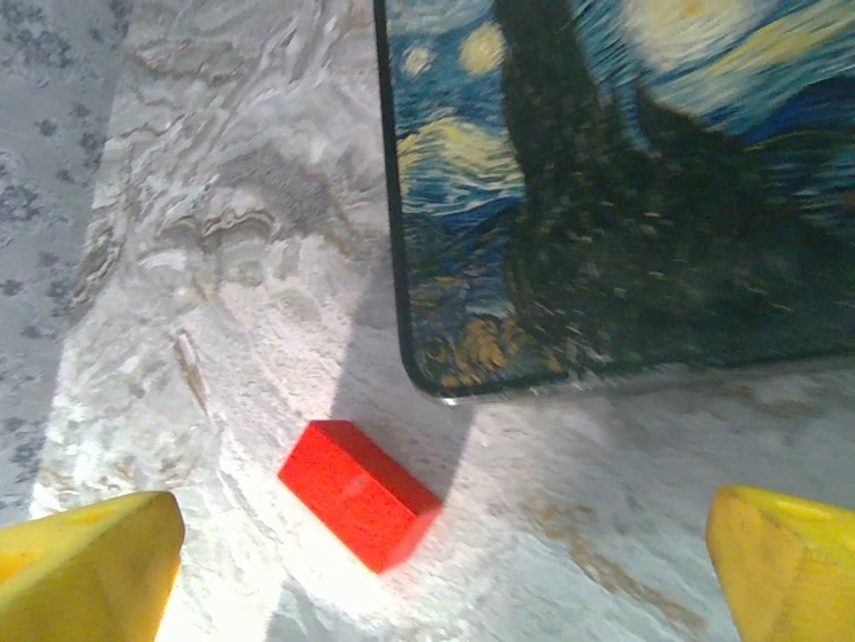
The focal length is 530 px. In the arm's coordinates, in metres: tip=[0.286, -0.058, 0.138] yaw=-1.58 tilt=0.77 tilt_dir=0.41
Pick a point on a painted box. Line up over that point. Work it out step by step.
Painted box: at (615, 187)
Spot straight below the gripper: (556, 483)
Gap right in the image ≈ 0.032 m
Gap up in the image ≈ 0.075 m
Image right, in the arm's axes = (cos(yaw), sin(yaw)) = (cos(-1.58), sin(-1.58)) = (-0.009, -1.000)
Image up, in the arm's axes = (-sin(yaw), cos(yaw)) = (1.000, -0.009)
Move = gap right * image right + gap up * image up = 0.032 * (-0.009, -1.000) + 0.075 * (1.000, -0.009) = (0.075, -0.033) m
New position = tip + move = (0.286, -0.058) + (0.075, -0.033) = (0.361, -0.091) m
Distance to move = sqrt(0.075^2 + (-0.033)^2) = 0.082 m
Lined up before moving (within 0.02 m)? 0.082 >= 0.02, so no
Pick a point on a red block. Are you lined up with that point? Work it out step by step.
Red block: at (358, 494)
Spot straight below the gripper: (556, 483)
Gap right in the image ≈ -0.071 m
Gap up in the image ≈ -0.004 m
Image right, in the arm's axes = (cos(yaw), sin(yaw)) = (cos(-1.58), sin(-1.58)) = (-0.009, -1.000)
Image up, in the arm's axes = (-sin(yaw), cos(yaw)) = (1.000, -0.009)
Move = gap right * image right + gap up * image up = -0.071 * (-0.009, -1.000) + (-0.004) * (1.000, -0.009) = (-0.003, 0.071) m
New position = tip + move = (0.286, -0.058) + (-0.003, 0.071) = (0.283, 0.013) m
Distance to move = sqrt((-0.003)^2 + 0.071^2) = 0.071 m
Lined up (within 0.02 m)? 0.071 >= 0.02, so no
